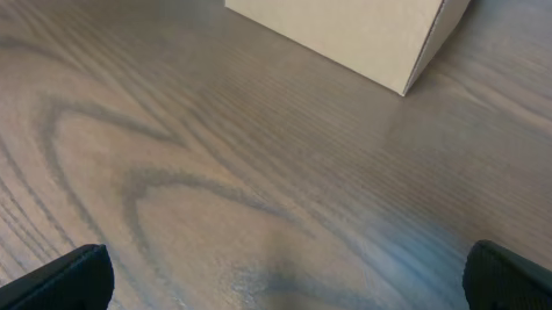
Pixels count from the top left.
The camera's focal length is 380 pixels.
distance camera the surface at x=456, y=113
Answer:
11.6in
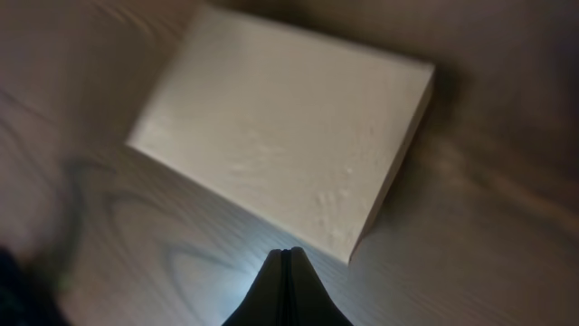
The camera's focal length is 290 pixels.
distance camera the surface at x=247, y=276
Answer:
12.0in
